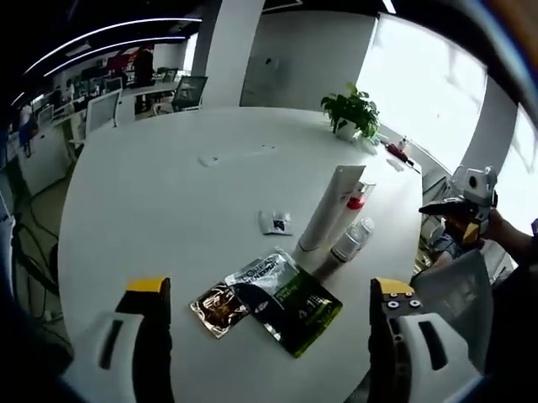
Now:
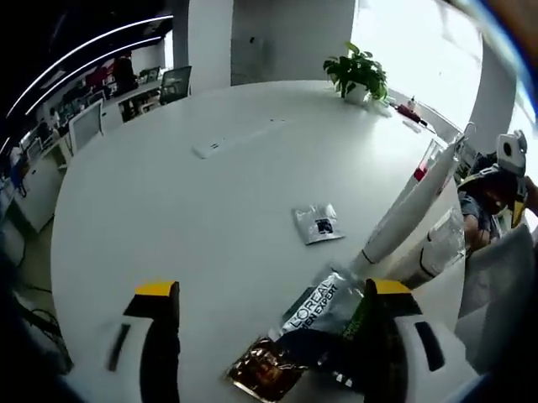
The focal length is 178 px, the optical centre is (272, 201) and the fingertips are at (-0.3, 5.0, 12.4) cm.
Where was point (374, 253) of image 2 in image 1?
[307, 244]
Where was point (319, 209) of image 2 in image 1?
[279, 214]
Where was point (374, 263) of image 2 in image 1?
[305, 250]
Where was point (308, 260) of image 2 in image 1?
[262, 243]
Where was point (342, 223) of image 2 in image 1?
[294, 228]
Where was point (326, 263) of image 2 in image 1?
[273, 247]
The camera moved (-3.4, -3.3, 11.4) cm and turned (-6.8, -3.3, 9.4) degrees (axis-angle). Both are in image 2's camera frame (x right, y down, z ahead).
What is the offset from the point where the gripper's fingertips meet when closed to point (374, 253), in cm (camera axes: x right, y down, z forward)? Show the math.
Match in image 1: (307, 244)
Lens distortion: too large to triangulate
Depth ≈ 15.6 cm
Right of the camera ≈ 10.5 cm
Down from the camera ≈ 5.3 cm
Offset = (right, down, depth) - fingertips = (10.5, 5.3, 15.6) - (-0.3, 5.0, 12.4) = (10.8, 0.3, 3.2) cm
Would the fingertips close on that exact spot? no
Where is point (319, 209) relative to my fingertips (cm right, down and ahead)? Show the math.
Match in image 1: (279, 214)
Lens distortion: too large to triangulate
Depth ≈ 25.3 cm
Right of the camera ≈ 7.0 cm
Down from the camera ≈ 1.2 cm
Offset = (right, down, depth) - fingertips = (7.0, 1.2, 25.3) - (-0.3, 5.0, 12.4) = (7.3, -3.8, 12.9) cm
Would the fingertips close on that exact spot? no
